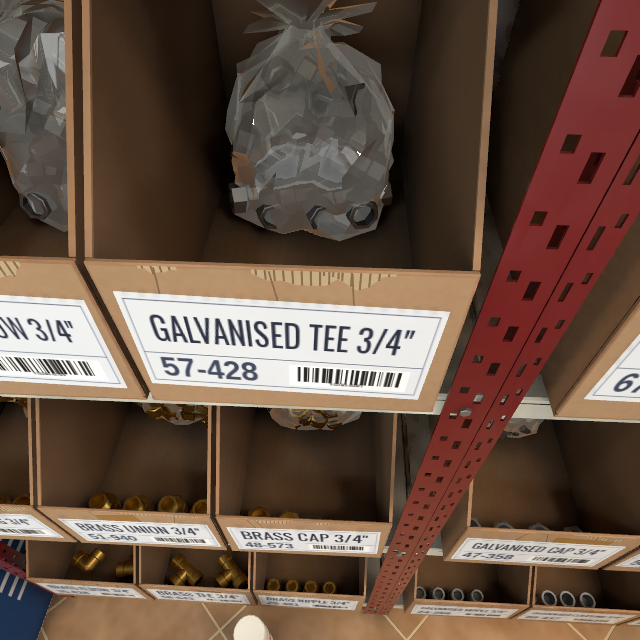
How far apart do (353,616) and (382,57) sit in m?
1.125

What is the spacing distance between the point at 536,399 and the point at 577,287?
129 mm

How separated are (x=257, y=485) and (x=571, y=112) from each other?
0.681 metres

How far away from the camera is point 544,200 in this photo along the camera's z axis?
0.228 m

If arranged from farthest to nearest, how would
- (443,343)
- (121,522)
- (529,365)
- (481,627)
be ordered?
(481,627) > (121,522) > (529,365) > (443,343)

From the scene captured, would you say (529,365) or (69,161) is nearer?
(69,161)

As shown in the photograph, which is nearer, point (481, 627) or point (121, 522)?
point (121, 522)

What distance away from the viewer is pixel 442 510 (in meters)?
0.556

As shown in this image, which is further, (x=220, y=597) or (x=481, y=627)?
(x=481, y=627)

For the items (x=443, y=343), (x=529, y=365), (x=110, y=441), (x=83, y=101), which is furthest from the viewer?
(x=110, y=441)

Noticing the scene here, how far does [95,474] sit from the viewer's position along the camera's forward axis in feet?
2.366

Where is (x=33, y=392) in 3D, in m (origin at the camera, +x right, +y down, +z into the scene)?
(-0.223, 0.056, 0.368)

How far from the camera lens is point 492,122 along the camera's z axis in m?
0.531

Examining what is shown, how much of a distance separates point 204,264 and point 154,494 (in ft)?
1.967

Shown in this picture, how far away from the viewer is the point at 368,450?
0.784 metres

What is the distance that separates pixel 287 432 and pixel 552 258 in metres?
0.620

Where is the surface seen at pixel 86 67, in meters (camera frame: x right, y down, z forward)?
(-0.124, -0.134, 0.252)

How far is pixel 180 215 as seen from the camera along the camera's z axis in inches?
15.84

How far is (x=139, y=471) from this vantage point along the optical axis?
2.497 feet

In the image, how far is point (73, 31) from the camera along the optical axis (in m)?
0.252

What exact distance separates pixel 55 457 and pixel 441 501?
1.600 feet

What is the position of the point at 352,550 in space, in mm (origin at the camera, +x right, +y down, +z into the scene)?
(45, 320, 658)

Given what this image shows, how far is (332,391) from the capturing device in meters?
0.345
